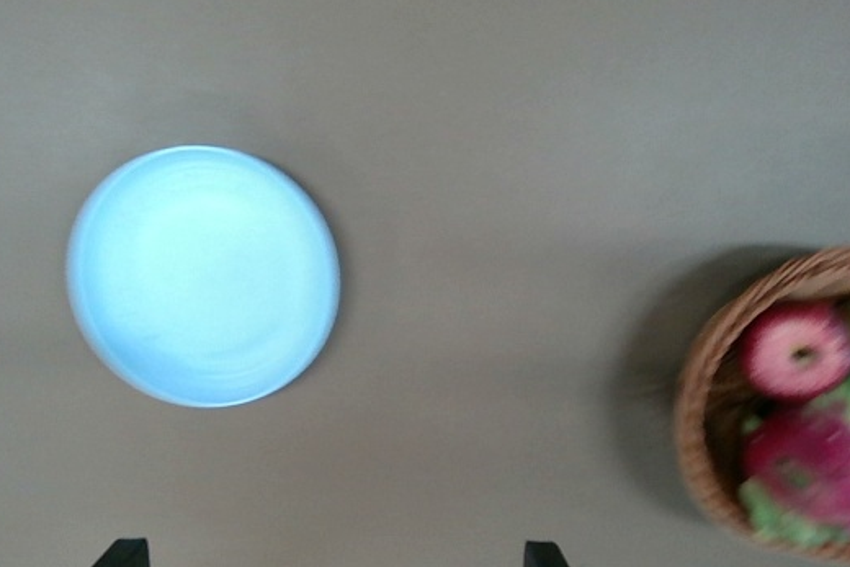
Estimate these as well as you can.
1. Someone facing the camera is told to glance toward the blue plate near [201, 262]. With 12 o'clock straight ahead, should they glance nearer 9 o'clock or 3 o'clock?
3 o'clock
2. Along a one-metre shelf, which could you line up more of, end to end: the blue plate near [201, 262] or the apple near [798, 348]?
the apple
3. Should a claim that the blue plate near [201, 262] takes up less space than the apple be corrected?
yes
